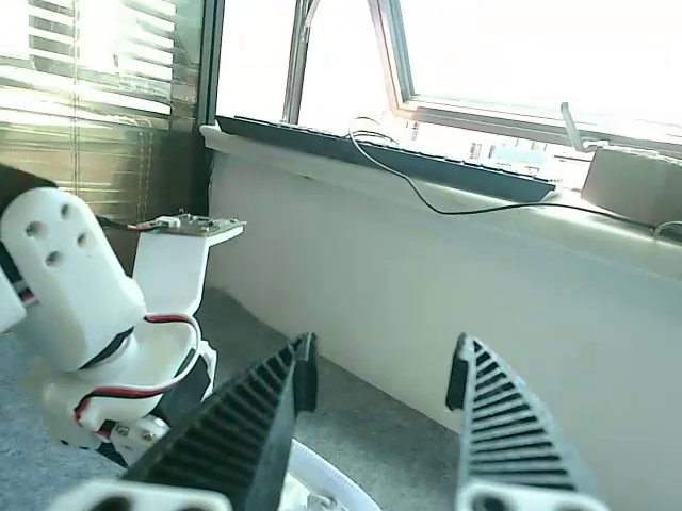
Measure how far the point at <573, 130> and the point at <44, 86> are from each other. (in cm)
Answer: 75.9
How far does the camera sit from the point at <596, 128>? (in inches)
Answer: 30.2
